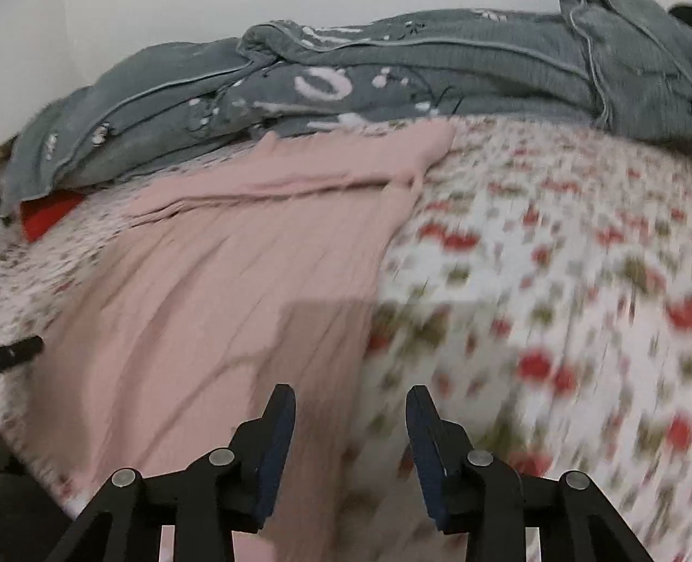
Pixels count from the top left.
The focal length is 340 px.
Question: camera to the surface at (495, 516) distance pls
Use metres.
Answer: 0.052 metres.

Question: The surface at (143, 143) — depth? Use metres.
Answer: 0.584 metres.

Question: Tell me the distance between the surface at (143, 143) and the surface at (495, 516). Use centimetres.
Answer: 78.9 centimetres.

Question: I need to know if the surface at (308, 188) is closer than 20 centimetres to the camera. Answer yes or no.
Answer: No.

